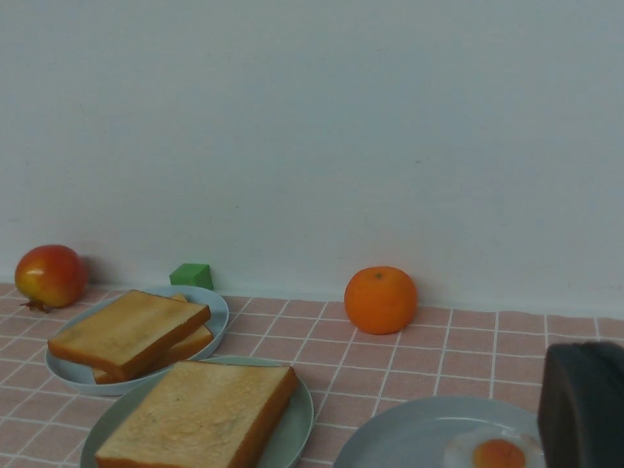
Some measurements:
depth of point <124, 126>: 66.5cm
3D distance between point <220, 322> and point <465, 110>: 34.4cm
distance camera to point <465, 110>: 54.3cm
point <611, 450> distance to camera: 7.1cm
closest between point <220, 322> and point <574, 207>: Point <574, 207>
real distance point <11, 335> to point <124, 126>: 28.5cm
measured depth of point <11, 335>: 71.8cm
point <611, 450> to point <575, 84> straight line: 50.0cm
